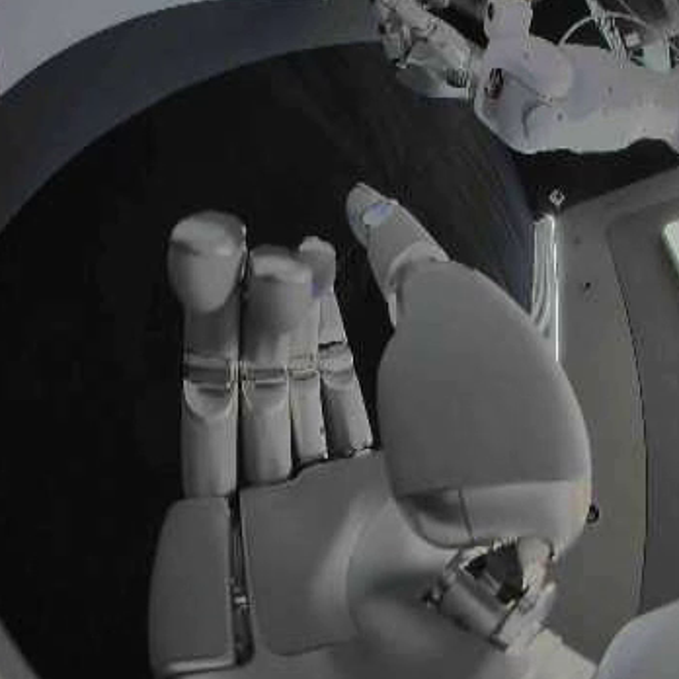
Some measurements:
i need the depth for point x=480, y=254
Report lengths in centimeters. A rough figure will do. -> Approximately 130 centimeters.
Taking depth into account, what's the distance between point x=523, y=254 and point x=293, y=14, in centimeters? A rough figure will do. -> Straight line: 232 centimeters.
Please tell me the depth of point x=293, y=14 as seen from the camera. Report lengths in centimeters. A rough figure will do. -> Its depth is about 25 centimeters.
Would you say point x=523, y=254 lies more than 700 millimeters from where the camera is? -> yes
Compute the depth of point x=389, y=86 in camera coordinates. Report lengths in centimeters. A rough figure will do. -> The depth is 91 centimeters.
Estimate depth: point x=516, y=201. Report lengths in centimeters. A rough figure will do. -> The depth is 187 centimeters.
